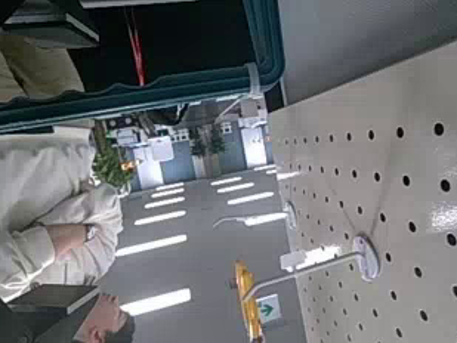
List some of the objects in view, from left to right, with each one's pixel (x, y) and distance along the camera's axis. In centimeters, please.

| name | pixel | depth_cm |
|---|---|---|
| green potted plant | [198, 150] | 645.3 |
| green potted plant | [216, 139] | 648.2 |
| metal pegboard hook | [369, 263] | 24.6 |

